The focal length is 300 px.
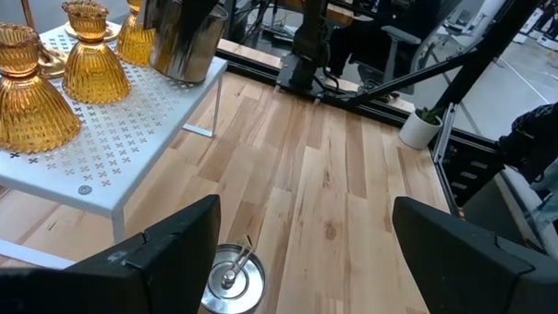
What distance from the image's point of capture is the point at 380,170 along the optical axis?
644mm

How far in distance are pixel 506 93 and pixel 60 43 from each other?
373.9 cm

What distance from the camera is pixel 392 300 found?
421 millimetres

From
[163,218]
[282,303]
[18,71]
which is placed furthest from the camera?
[163,218]

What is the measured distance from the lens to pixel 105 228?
15.38 inches

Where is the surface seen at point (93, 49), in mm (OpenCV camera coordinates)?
(-197, -114, 319)

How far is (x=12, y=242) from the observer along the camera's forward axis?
349 mm

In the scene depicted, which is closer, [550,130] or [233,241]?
[233,241]

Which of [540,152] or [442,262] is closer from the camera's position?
[442,262]

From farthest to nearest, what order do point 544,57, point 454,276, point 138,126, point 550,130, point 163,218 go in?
point 544,57, point 550,130, point 163,218, point 138,126, point 454,276

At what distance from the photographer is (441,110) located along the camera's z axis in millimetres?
831

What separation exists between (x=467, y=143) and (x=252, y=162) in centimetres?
73.3

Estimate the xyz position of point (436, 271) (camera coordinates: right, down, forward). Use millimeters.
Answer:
(44, 32, 81)

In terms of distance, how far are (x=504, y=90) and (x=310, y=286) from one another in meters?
3.60

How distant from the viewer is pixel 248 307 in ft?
0.92

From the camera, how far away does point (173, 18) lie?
34.4cm

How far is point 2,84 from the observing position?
0.25 meters

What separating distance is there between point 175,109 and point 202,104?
295 millimetres

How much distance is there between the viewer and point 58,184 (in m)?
0.25

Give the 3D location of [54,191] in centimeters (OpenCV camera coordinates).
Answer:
(-18.3, 2.8, 24.3)

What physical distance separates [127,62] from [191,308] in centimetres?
41.2

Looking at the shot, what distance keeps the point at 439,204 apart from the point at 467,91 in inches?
14.77

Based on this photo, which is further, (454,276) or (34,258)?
(34,258)
